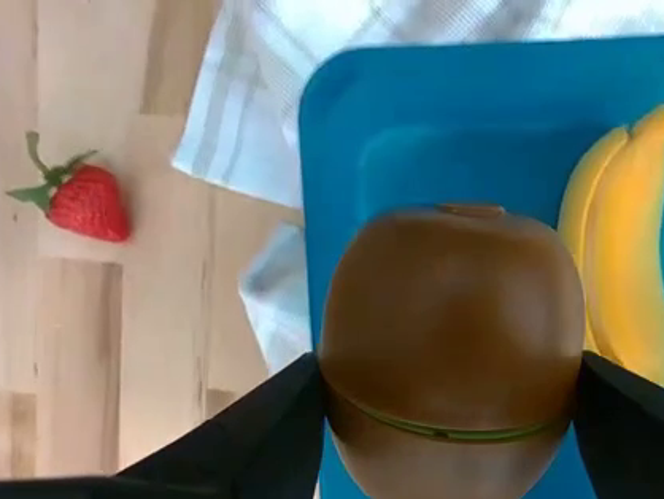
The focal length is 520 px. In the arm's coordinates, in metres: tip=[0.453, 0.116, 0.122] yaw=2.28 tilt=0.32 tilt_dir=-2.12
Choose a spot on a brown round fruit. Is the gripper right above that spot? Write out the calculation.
Brown round fruit: pixel (453, 358)
Where the gripper would land: (455, 375)
Offset right in the picture: about -0.001 m
Offset up in the picture: about 0.008 m
Picture right, in the arm's axes = (cos(yaw), sin(yaw)) = (cos(2.28), sin(2.28)) = (-0.651, 0.759)
Picture up, in the arm's axes = (-sin(yaw), cos(yaw)) = (-0.759, -0.651)
Move = offset right * picture right + offset up * picture up = -0.001 * (-0.651, 0.759) + 0.008 * (-0.759, -0.651) = (-0.005, -0.006) m
Goal = tip + move = (0.453, 0.116) + (-0.005, -0.006) = (0.448, 0.110) m
Length of the move = sqrt((-0.005)^2 + (-0.006)^2) = 0.008 m
Lined up (within 0.02 m)? 0.008 < 0.02, so yes
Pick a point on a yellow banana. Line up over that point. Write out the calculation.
Yellow banana: pixel (621, 239)
Where the gripper would land: (455, 375)
Offset right in the picture: about 0.055 m
Offset up in the picture: about 0.032 m
Picture right, in the arm's axes = (cos(yaw), sin(yaw)) = (cos(2.28), sin(2.28)) = (-0.651, 0.759)
Picture up, in the arm's axes = (-sin(yaw), cos(yaw)) = (-0.759, -0.651)
Move = offset right * picture right + offset up * picture up = 0.055 * (-0.651, 0.759) + 0.032 * (-0.759, -0.651) = (-0.060, 0.021) m
Goal = tip + move = (0.453, 0.116) + (-0.060, 0.021) = (0.393, 0.137) m
Length of the move = sqrt((-0.060)^2 + 0.021^2) = 0.064 m
Lined up before the move (within 0.02 m)? 0.064 >= 0.02, so no
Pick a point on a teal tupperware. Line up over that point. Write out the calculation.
Teal tupperware: pixel (525, 96)
Where the gripper would land: (455, 375)
Offset right in the picture: about 0.023 m
Offset up in the picture: about 0.080 m
Picture right, in the arm's axes = (cos(yaw), sin(yaw)) = (cos(2.28), sin(2.28)) = (-0.651, 0.759)
Picture up, in the arm's axes = (-sin(yaw), cos(yaw)) = (-0.759, -0.651)
Move = offset right * picture right + offset up * picture up = 0.023 * (-0.651, 0.759) + 0.080 * (-0.759, -0.651) = (-0.076, -0.035) m
Goal = tip + move = (0.453, 0.116) + (-0.076, -0.035) = (0.377, 0.081) m
Length of the move = sqrt((-0.076)^2 + (-0.035)^2) = 0.084 m
Lined up before the move (within 0.02 m)? 0.084 >= 0.02, so no
